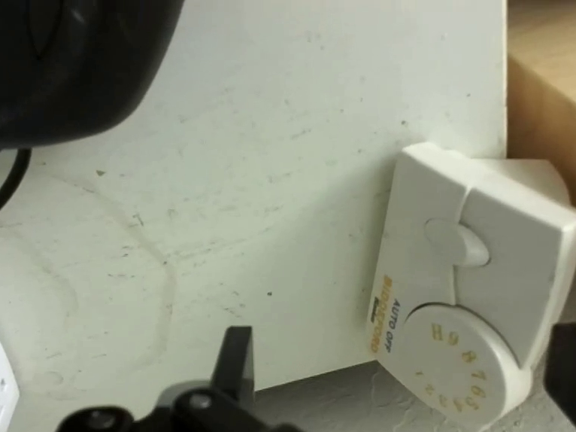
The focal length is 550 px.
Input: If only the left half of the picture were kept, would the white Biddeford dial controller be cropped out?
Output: Yes
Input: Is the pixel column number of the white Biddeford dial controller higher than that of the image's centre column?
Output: Yes
